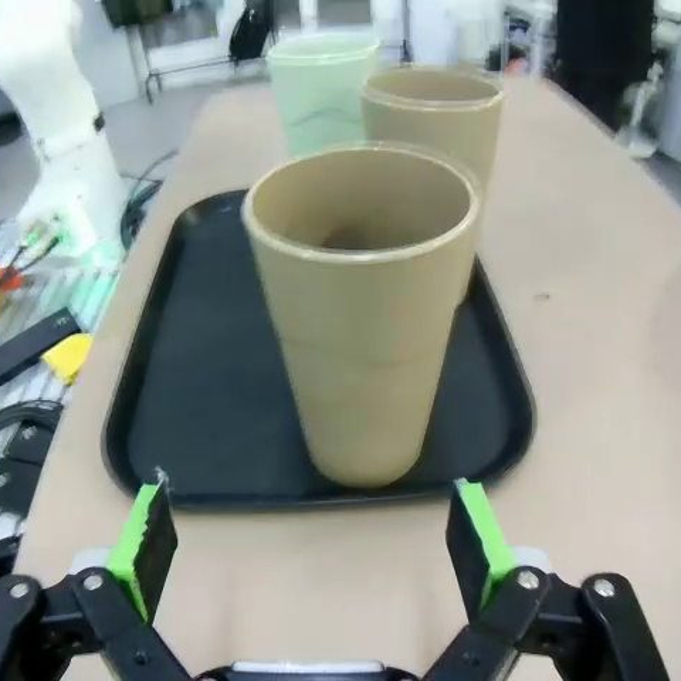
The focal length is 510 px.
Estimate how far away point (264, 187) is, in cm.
19.7
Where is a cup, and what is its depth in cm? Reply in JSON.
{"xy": [361, 227], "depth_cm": 23.2}
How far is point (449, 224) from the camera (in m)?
0.20
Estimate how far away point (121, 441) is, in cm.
30.6
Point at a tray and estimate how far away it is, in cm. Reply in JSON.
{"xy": [203, 410], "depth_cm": 32.4}
